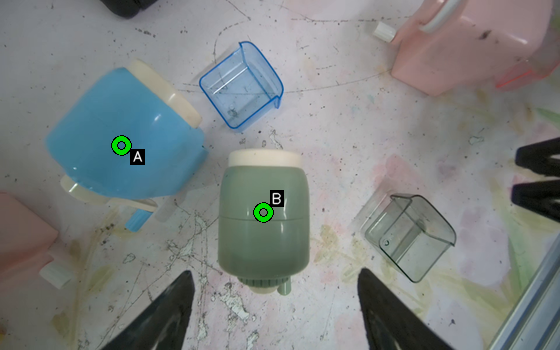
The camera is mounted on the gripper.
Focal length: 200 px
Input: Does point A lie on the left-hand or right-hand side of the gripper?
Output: left
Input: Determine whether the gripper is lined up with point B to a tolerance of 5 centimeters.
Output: yes
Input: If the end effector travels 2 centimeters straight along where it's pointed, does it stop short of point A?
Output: yes
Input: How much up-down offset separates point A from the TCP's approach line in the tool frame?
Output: 5.3 centimeters up
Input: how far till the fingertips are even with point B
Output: 1.9 centimeters
